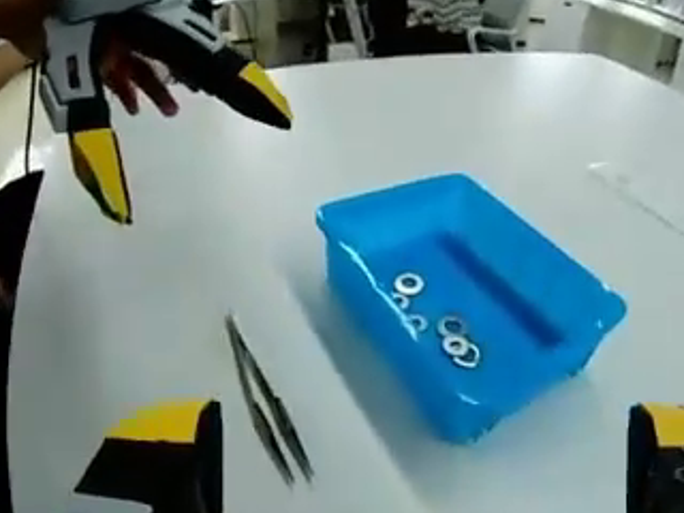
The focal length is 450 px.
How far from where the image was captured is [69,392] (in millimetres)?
233

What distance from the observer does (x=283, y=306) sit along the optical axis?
0.974 feet

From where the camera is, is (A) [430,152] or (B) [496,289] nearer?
(B) [496,289]

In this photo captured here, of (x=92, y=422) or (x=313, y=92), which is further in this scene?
(x=313, y=92)

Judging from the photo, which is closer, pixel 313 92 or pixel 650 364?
pixel 650 364

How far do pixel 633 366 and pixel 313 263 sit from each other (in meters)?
0.235

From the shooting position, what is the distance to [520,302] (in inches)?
11.37

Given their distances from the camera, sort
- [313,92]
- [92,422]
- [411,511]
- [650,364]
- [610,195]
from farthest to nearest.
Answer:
[313,92]
[610,195]
[650,364]
[92,422]
[411,511]

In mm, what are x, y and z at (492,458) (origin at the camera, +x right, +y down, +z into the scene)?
(73, 107, 210)

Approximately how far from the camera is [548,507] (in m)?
0.183

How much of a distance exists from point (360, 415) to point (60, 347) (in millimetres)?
202

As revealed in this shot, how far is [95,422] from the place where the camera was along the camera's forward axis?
22.0 centimetres

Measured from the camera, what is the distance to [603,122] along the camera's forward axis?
0.571 metres

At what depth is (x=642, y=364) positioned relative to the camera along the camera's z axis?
0.245m

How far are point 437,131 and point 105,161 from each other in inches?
15.71

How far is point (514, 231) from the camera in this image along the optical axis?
0.945ft

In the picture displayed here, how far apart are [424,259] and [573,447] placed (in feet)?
0.567

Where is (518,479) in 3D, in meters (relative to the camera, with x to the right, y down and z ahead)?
(0.083, 0.117, 0.198)

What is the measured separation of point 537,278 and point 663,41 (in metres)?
3.647

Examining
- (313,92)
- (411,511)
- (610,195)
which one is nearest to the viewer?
(411,511)

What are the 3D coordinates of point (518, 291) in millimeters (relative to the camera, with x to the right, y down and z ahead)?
(120, 26, 293)

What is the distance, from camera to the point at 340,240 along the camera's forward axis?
267mm

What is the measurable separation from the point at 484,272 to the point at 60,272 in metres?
0.329
